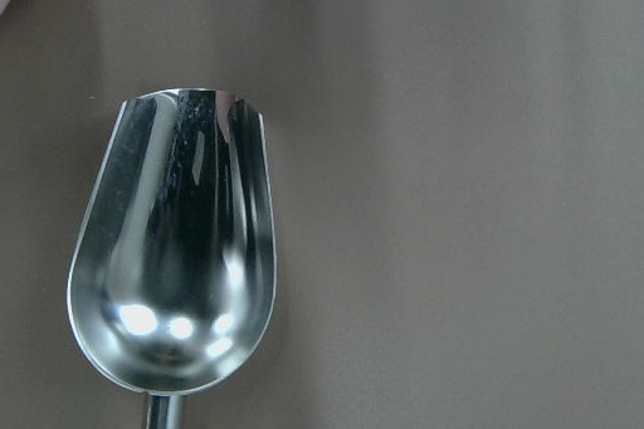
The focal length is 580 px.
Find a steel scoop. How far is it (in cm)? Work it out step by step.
Location: (172, 273)
Opposite edges: (68, 296), (273, 296)
Apparent size = 273 - 68 = 205 px
Real size: about 9.5 cm
Depth = focal length * real size / apparent size = 580 * 9.5 / 205 = 26.9 cm
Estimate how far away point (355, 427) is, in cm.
30.8
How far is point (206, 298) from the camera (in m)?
0.281
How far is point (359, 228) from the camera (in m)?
0.303
